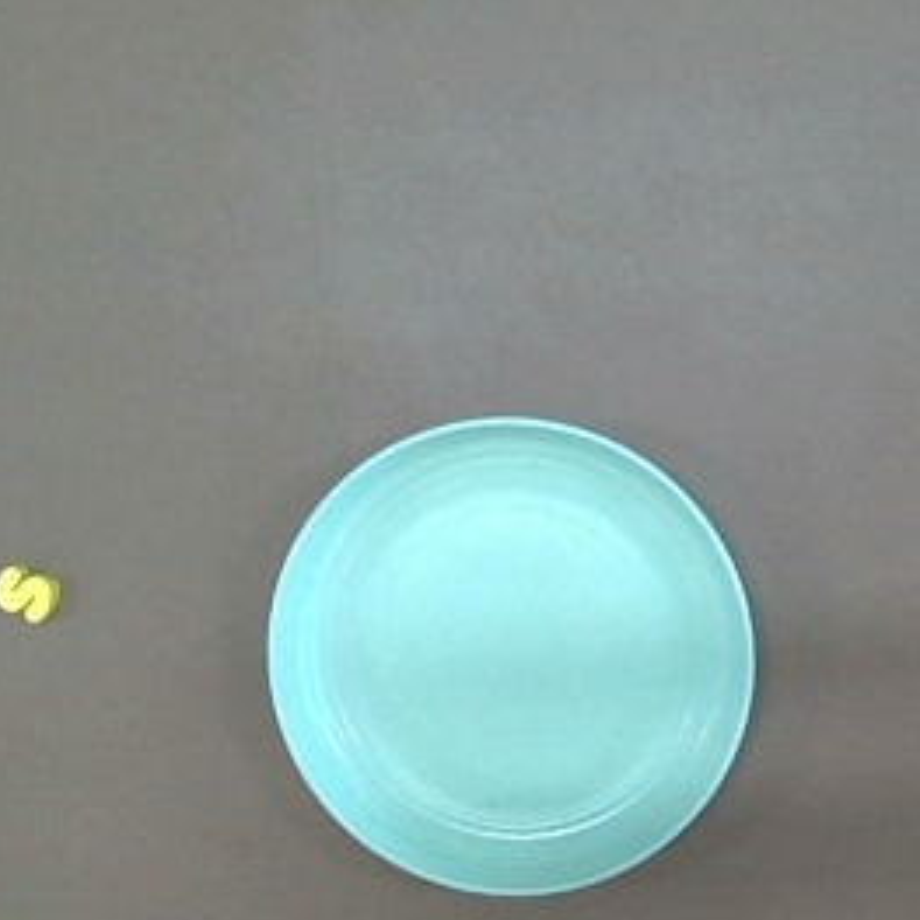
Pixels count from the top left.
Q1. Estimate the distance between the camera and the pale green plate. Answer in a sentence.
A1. Relative to the camera, the pale green plate sits at a depth of 57.2 cm.

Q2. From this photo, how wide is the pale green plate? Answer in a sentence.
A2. From the image, the width of the pale green plate is estimated at 20.0 cm.

